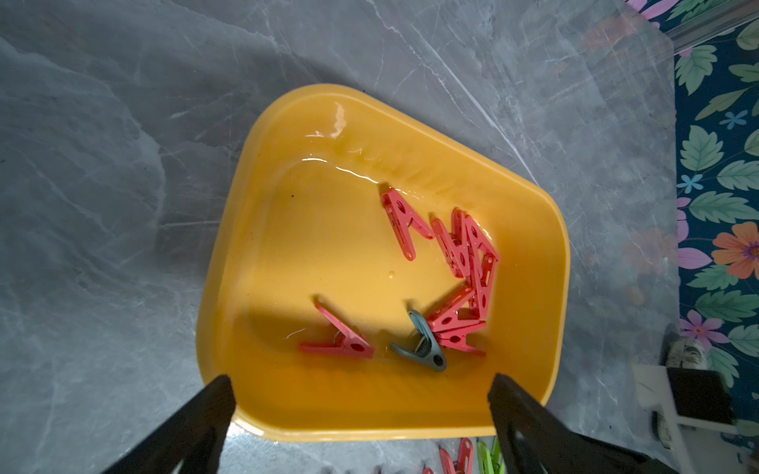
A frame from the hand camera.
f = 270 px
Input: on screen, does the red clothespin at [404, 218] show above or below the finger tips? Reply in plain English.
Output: The red clothespin at [404, 218] appears above the finger tips in the picture.
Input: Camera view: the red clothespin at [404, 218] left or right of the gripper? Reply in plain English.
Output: Relative to the end effector, the red clothespin at [404, 218] falls on the right.
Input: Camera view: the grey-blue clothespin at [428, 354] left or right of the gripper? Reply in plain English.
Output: Relative to the end effector, the grey-blue clothespin at [428, 354] falls on the right.
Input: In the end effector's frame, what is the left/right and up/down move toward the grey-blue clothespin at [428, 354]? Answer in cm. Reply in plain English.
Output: The in-plane displacement from the gripper axis to the grey-blue clothespin at [428, 354] amounts to 4.9 cm right and 8.6 cm down.
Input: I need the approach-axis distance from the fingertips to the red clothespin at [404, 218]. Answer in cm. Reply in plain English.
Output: For the fingertips to be even with the red clothespin at [404, 218], the arm must advance 13.3 cm.
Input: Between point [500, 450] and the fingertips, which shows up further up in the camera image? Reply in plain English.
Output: In the camera image, the fingertips appear further up.
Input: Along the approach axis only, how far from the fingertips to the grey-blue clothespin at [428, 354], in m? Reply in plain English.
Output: To be level with the grey-blue clothespin at [428, 354], the gripper must still advance 0.089 m.
